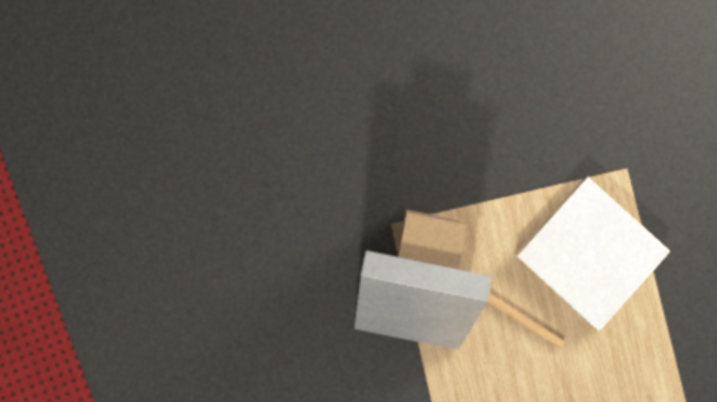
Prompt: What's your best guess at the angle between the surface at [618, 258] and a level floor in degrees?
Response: 0

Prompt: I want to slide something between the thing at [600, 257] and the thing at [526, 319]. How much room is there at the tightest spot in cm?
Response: 3.9

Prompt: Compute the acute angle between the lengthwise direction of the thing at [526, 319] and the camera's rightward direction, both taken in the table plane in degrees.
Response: 33

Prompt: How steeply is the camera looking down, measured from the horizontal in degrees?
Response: 88

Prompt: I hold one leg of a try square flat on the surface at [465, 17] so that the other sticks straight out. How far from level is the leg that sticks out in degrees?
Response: 90

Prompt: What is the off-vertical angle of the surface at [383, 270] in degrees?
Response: 70

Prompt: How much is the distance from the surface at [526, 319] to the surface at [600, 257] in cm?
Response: 12.3

